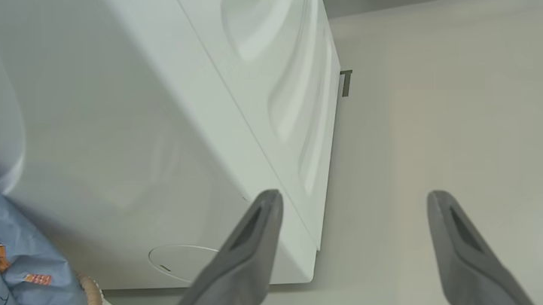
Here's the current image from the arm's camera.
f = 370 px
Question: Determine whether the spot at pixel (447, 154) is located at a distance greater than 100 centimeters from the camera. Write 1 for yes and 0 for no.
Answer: 0

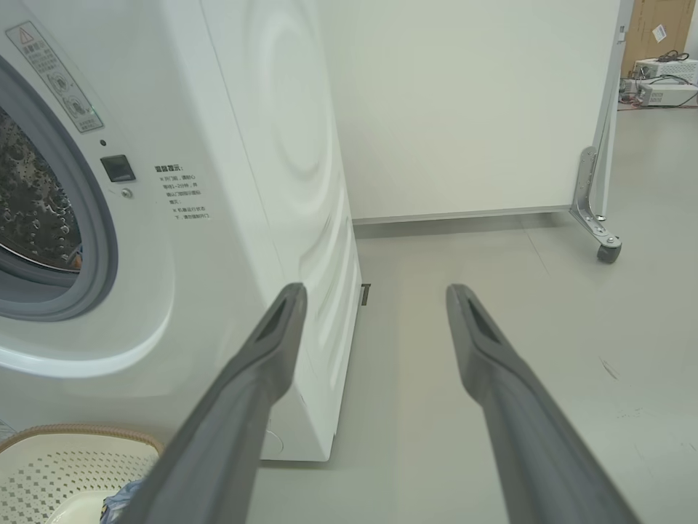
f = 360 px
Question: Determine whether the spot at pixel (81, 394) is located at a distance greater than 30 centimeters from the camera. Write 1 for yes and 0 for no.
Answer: 1

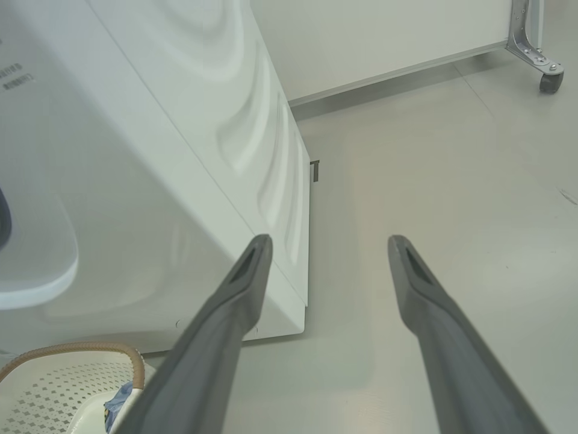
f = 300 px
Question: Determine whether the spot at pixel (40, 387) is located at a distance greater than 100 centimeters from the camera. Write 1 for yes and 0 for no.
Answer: 0

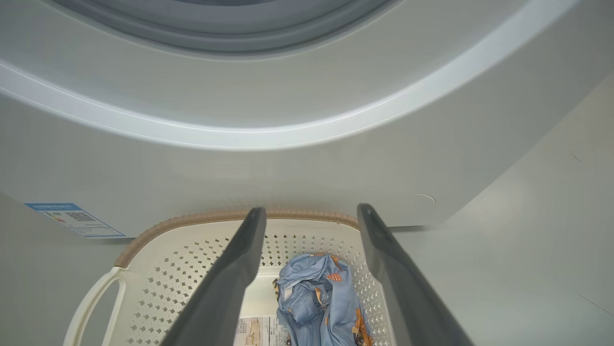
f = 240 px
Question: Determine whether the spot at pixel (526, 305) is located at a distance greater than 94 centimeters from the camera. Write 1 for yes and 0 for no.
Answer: 0

